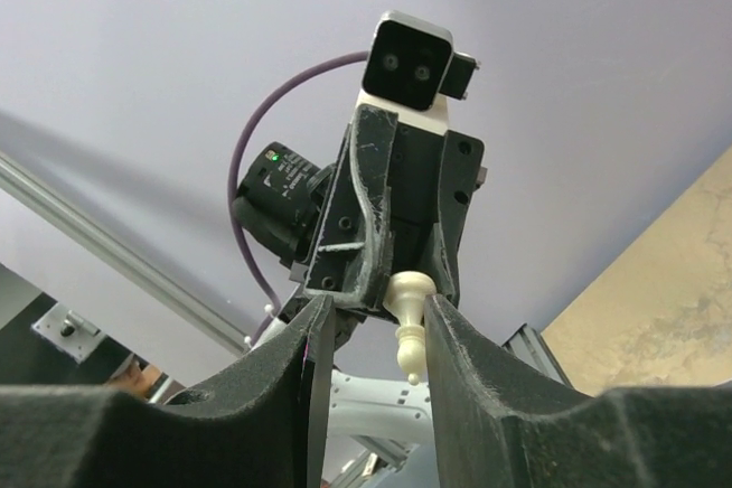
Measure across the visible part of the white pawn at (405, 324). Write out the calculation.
True size ≈ 3.3 cm
Edges: (400, 367), (413, 271)
Size in the image = √((413 - 400)² + (367 - 271)²) = 97 px
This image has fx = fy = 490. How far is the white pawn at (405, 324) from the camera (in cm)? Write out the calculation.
Depth = focal length × true size / size in the image = 490 × 3.3 / 97 = 16.7 cm
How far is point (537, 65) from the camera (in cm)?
63.0
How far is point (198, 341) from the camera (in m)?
0.835
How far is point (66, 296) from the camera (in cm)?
82.8
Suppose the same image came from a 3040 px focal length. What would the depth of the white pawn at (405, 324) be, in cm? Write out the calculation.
Depth = focal length × true size / size in the image = 3040 × 3.3 / 97 = 103.4 cm
